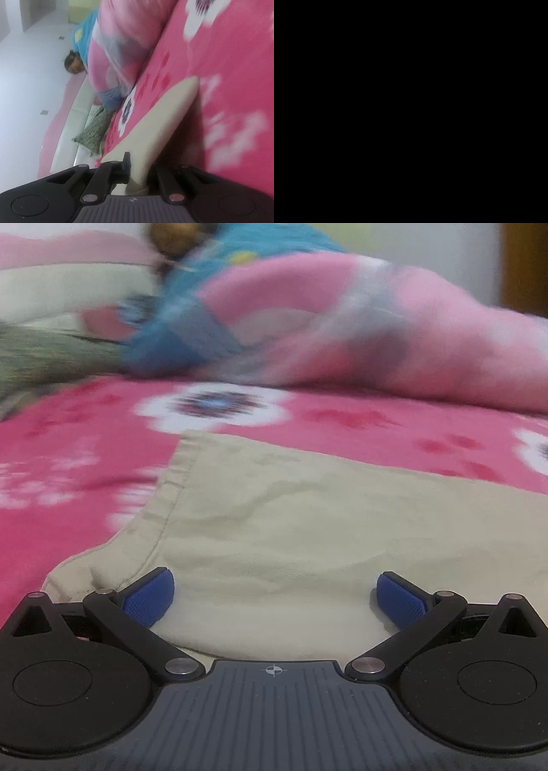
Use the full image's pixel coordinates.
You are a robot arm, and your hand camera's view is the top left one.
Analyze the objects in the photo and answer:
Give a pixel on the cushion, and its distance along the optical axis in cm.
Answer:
(95, 130), 102.1 cm

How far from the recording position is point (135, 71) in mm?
615

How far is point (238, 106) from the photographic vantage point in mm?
104

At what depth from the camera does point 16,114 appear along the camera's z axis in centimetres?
116.7

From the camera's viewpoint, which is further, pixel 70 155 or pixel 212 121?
pixel 70 155

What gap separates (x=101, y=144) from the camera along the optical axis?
3.264 feet

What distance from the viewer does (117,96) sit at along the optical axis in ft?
2.628

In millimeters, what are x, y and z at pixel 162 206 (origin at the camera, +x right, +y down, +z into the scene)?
(11, 38, 51)

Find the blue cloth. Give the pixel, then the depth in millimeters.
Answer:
(84, 35), 821 millimeters

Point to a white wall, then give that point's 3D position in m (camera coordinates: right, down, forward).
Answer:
(16, 82), at (-1.401, -0.361, 1.282)

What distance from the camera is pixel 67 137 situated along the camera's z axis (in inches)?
46.35

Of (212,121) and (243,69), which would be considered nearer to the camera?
(243,69)

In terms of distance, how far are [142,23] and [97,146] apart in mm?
828

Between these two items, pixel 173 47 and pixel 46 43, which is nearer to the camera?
pixel 173 47

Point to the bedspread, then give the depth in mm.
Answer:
(234, 62), 120 mm

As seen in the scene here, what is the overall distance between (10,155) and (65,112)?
74.2cm

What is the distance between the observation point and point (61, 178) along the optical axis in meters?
0.068

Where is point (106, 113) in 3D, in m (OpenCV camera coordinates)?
(-0.222, 0.015, 1.058)

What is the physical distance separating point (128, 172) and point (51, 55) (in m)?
1.982

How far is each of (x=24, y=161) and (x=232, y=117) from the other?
151.8 centimetres

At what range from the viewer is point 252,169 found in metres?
0.072
